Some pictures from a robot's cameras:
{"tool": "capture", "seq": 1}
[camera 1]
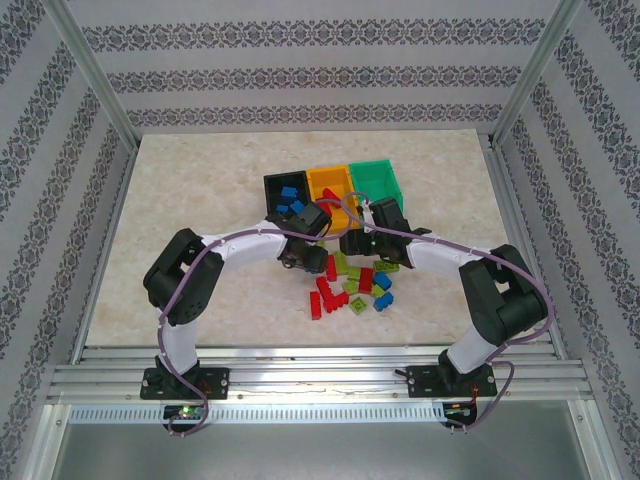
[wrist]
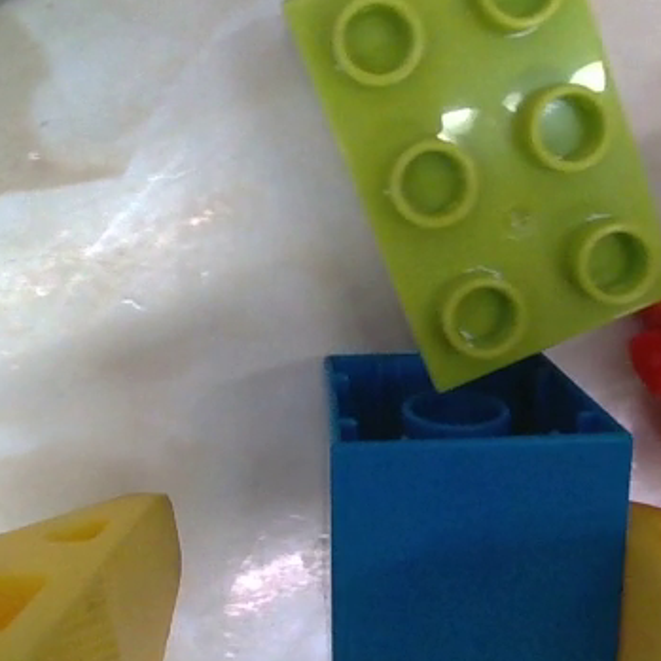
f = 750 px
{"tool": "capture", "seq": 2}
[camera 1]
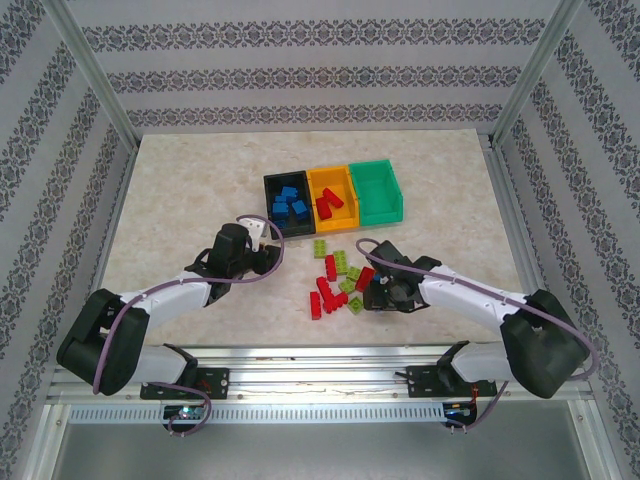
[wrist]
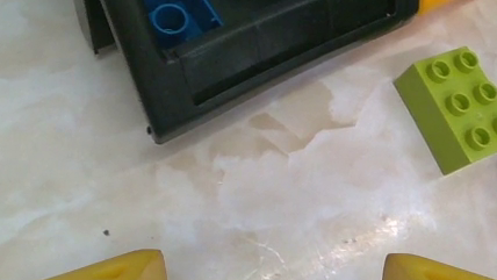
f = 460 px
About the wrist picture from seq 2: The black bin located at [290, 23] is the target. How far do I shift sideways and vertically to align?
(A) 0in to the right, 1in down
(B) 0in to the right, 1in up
B
